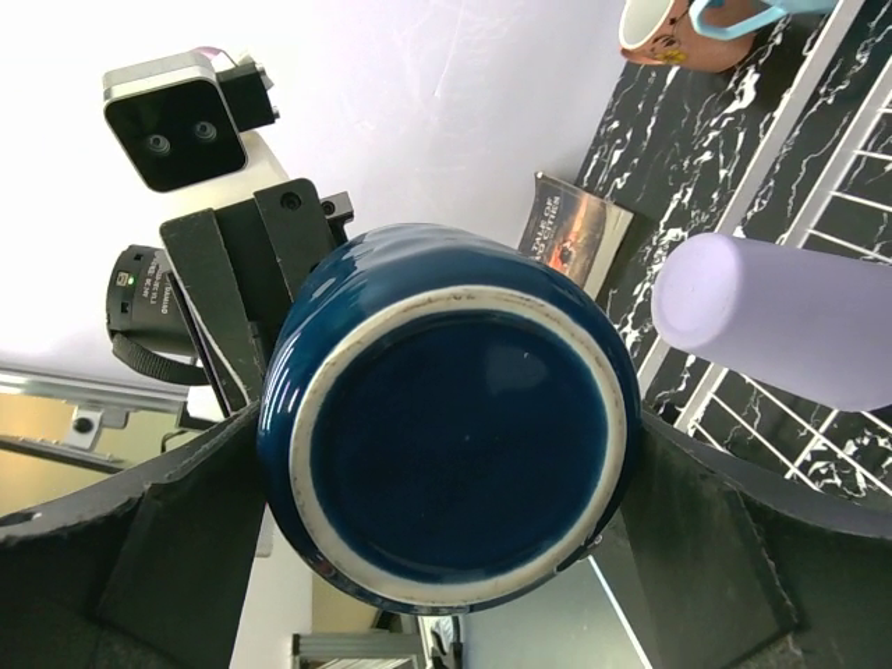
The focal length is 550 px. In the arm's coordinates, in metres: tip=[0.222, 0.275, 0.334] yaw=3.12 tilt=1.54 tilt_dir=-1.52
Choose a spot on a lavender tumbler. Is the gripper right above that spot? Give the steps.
Lavender tumbler: pixel (797, 319)
Where the gripper would land: right of the image
Gap right in the image ≈ 0.004 m
Gap up in the image ≈ 0.086 m
Image right, in the arm's axes = (cos(yaw), sin(yaw)) = (cos(3.12), sin(3.12)) = (-1.000, 0.022)
Image up, in the arm's axes = (-sin(yaw), cos(yaw)) = (-0.022, -1.000)
Move = gap right × image right + gap up × image up = 0.004 × (-1.000, 0.022) + 0.086 × (-0.022, -1.000) = (-0.006, -0.086) m
Goal = tip + move = (0.222, 0.275) + (-0.006, -0.086) = (0.216, 0.189) m
Distance to move = √((-0.006)² + (-0.086)²) = 0.086 m
Lined up (within 0.02 m)? 0.086 ≥ 0.02, so no
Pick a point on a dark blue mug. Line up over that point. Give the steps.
Dark blue mug: pixel (450, 410)
Where the gripper would land: right of the image
Gap right in the image ≈ 0.037 m, after correcting for the viewing angle (in raw pixels, the point is left of the landing spot)
Gap up in the image ≈ -0.021 m
Image right, in the arm's axes = (cos(yaw), sin(yaw)) = (cos(3.12), sin(3.12)) = (-1.000, 0.022)
Image up, in the arm's axes = (-sin(yaw), cos(yaw)) = (-0.022, -1.000)
Move = gap right × image right + gap up × image up = 0.037 × (-1.000, 0.022) + (-0.021) × (-0.022, -1.000) = (-0.037, 0.022) m
Goal = tip + move = (0.222, 0.275) + (-0.037, 0.022) = (0.185, 0.297) m
Distance to move = √((-0.037)² + 0.022²) = 0.043 m
Lined up before the move (within 0.02 m)? 0.043 ≥ 0.02, so no
